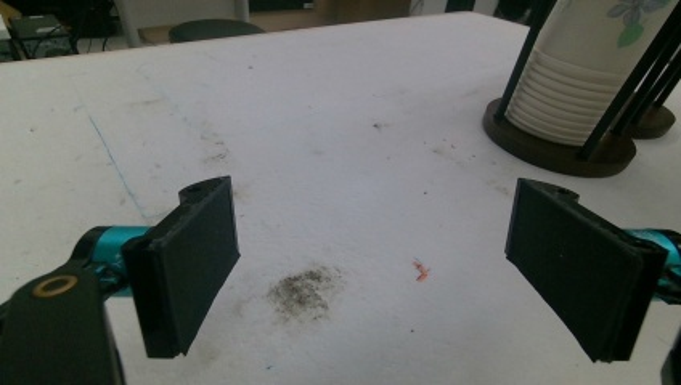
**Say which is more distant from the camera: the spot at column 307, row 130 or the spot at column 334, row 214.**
the spot at column 307, row 130

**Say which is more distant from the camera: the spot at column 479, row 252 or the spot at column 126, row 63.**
the spot at column 126, row 63

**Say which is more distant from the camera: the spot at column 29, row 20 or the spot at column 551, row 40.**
the spot at column 29, row 20

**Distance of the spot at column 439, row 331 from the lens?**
around 13.9 centimetres

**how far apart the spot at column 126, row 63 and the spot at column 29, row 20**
around 154.1 centimetres

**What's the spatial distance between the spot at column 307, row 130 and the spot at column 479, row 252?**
around 14.5 centimetres

